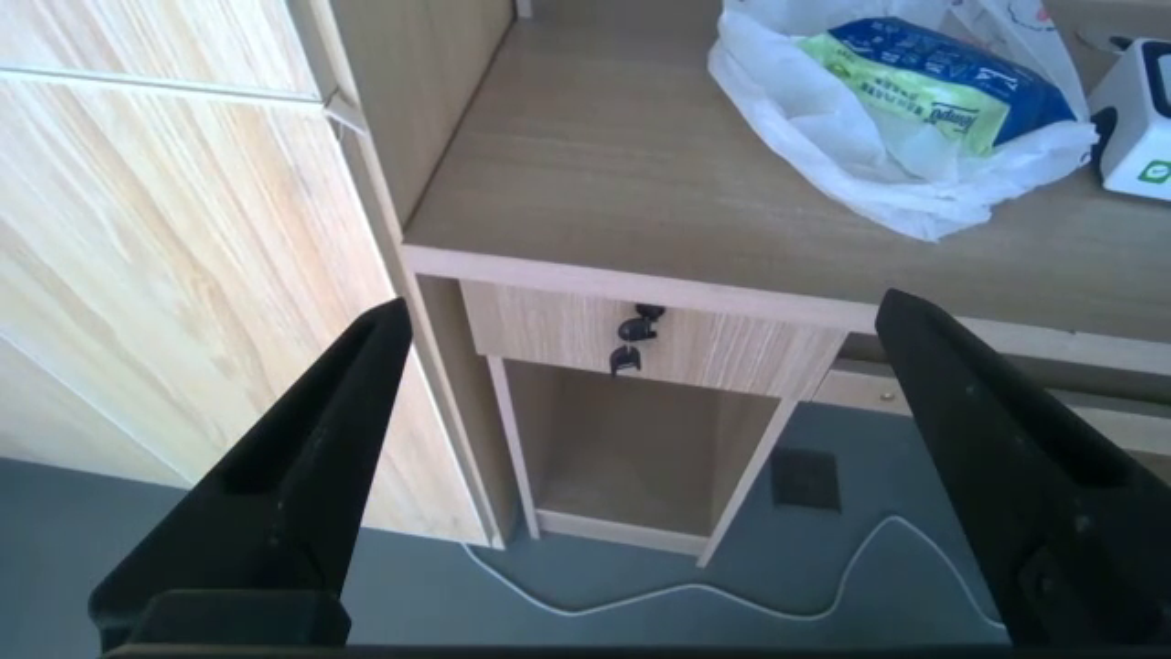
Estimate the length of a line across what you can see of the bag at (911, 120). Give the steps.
Real size ~ 26.5 cm
Endpoints: (747, 120), (1087, 120)
Size in the image = 1087 - 747 = 340 px
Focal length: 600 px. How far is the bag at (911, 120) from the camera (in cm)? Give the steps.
Distance = focal length * real size / size in the image = 600 * 26.5 / 340 = 46.8 cm
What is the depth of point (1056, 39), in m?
0.48
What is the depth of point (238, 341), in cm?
52.8
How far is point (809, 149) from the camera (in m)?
0.41
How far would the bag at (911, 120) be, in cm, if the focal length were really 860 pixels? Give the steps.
Distance = focal length * real size / size in the image = 860 * 26.5 / 340 = 67.0 cm
